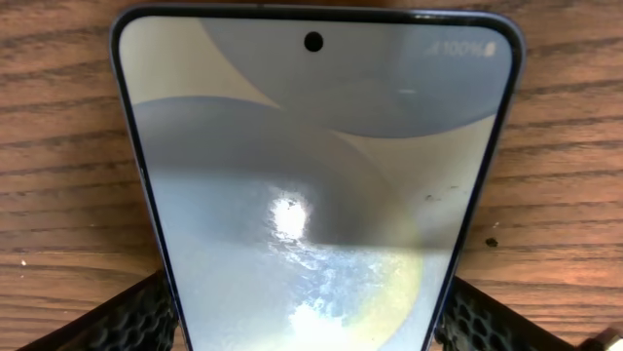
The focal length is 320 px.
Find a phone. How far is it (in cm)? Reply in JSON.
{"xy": [314, 113], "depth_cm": 5.9}
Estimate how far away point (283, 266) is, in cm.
7.6
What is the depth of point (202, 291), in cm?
8.0
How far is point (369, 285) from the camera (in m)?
0.079
